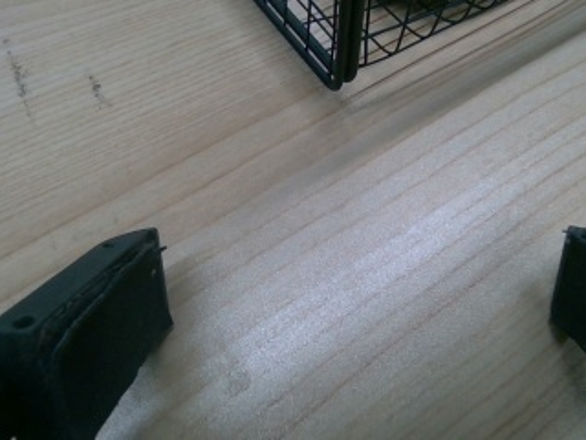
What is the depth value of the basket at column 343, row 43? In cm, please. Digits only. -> 10.1
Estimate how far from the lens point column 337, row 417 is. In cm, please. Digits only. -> 8.6
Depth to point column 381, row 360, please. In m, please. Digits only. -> 0.091
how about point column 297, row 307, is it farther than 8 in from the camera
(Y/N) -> N
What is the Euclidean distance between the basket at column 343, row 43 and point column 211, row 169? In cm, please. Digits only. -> 5.0
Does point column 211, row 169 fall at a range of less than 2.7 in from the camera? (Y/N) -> N
